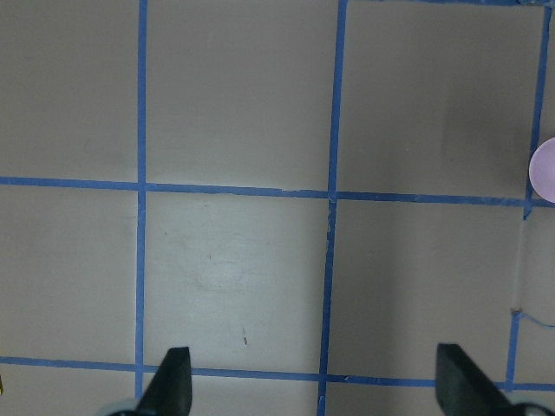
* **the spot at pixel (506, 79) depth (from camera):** 49 cm
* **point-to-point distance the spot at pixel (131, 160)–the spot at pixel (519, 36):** 50 cm
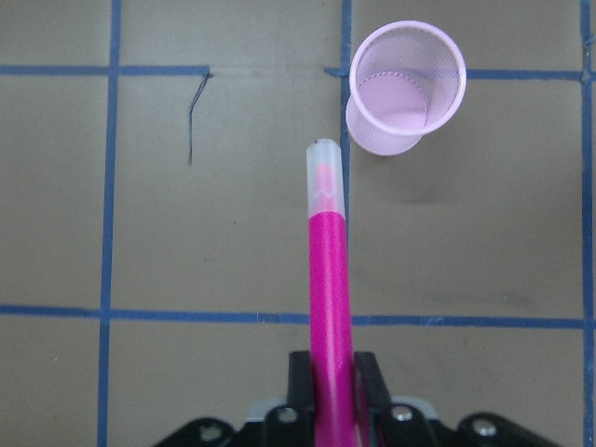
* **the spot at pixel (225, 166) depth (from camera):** 44 cm
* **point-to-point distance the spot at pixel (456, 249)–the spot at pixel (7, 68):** 50 cm
